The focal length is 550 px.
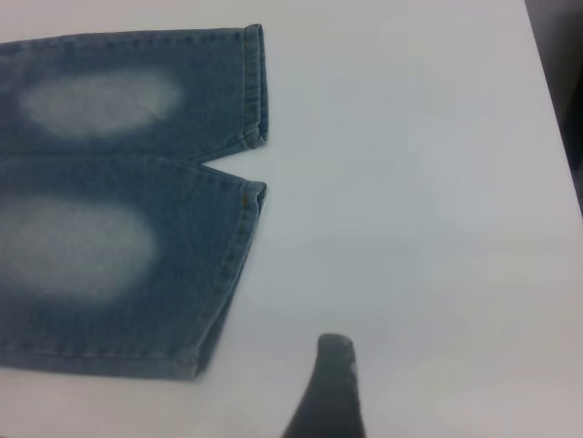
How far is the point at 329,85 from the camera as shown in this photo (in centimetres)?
58.4

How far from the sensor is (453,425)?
39.4 centimetres

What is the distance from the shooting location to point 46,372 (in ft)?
1.46

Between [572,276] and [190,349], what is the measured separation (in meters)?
0.31

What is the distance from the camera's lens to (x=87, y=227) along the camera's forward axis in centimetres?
51.9

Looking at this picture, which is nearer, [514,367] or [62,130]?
[514,367]

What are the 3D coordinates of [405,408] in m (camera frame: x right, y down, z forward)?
(0.086, 0.133, 0.404)

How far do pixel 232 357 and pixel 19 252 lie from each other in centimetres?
23.0

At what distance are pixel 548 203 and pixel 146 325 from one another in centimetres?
35.4

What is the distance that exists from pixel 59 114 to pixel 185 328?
12.11 inches

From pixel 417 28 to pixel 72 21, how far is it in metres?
0.42

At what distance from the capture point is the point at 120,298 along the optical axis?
0.47 meters

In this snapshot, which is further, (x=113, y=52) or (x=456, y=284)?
(x=113, y=52)

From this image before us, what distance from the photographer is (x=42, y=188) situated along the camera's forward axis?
0.55 metres

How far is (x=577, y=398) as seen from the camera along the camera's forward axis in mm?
393

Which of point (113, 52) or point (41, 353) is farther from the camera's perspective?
point (113, 52)

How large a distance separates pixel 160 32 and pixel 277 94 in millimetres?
180

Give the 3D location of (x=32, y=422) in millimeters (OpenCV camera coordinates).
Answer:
(-192, 150, 422)

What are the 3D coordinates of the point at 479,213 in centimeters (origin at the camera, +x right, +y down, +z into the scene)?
(16.7, -1.0, 48.2)

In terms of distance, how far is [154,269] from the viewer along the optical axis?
19.12 inches

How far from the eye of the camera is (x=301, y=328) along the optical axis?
0.45 m
